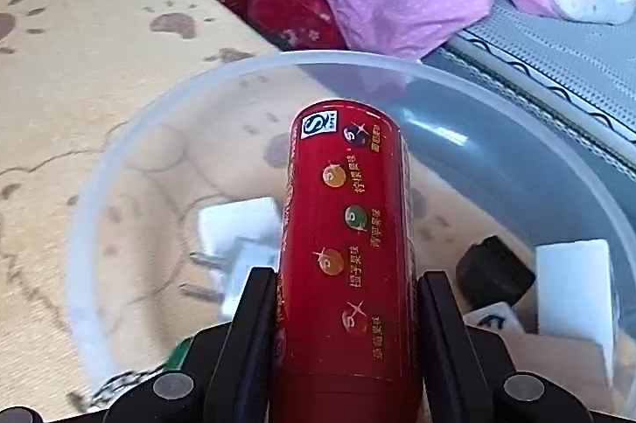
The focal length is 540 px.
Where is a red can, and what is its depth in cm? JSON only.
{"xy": [345, 382], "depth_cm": 9.2}
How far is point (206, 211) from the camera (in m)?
0.20
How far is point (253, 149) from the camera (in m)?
0.26
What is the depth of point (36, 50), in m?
0.28
